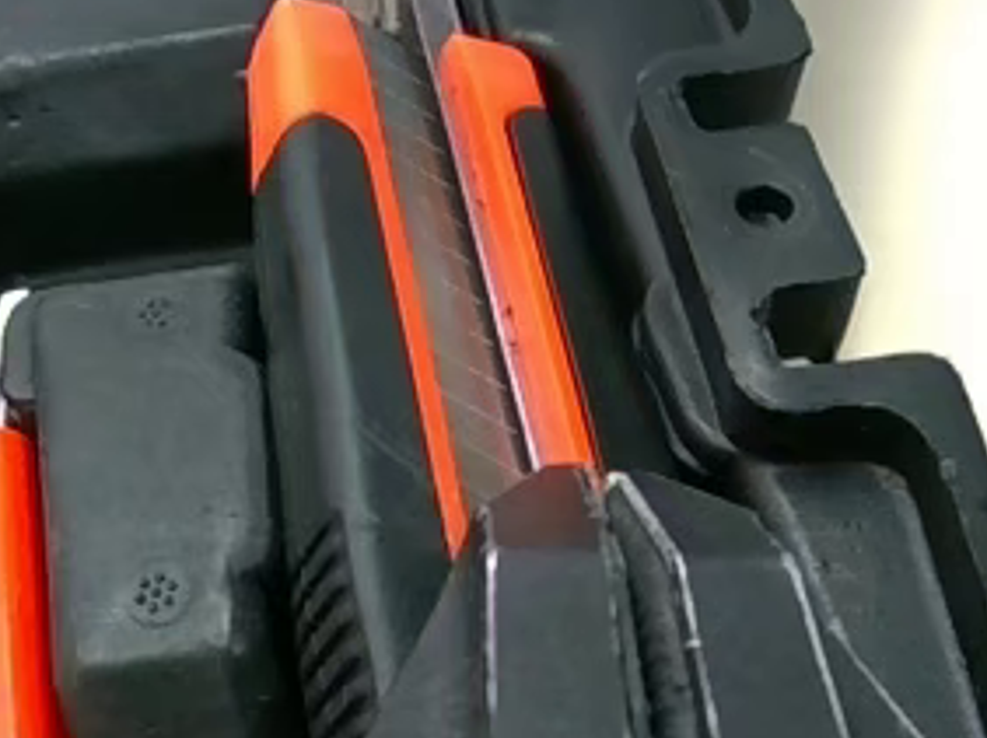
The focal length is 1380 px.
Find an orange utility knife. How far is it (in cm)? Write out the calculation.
Position in the image: (421, 355)
Edge pixels: (272, 358), (561, 326)
Size in pixels = √((561 − 272)² + (358 − 326)²) = 291 px
True size ≈ 2.6 cm
Depth = focal length × true size ÷ size in pixels = 1380 × 2.6 ÷ 291 = 12.3 cm
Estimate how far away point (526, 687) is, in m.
0.07
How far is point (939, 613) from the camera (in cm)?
10.5
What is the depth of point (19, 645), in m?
0.11
